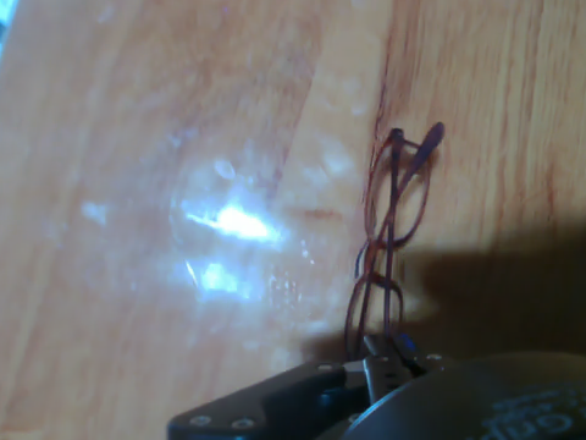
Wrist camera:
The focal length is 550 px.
I'm checking: pixel <281, 268> further than 0.7 m from the camera? Write 1 for yes and 0 for no. Answer: 0
How far away does pixel <84, 221> sit from the point where this was shot? In meters, please. A rough figure will do. Tell me briefly. Answer: Pixel <84, 221> is at a depth of 0.30 m.
So how far away from us is pixel <568, 290> in this picture? In meters, please. A rough figure will do. Tell me briefly. Answer: Seen from the camera, pixel <568, 290> lies at a depth of 0.29 m.
What is the depth value of pixel <202, 186>? In meters, please. A rough figure will do. Tell me briefly. Answer: The distance from the camera to pixel <202, 186> is 0.30 m.
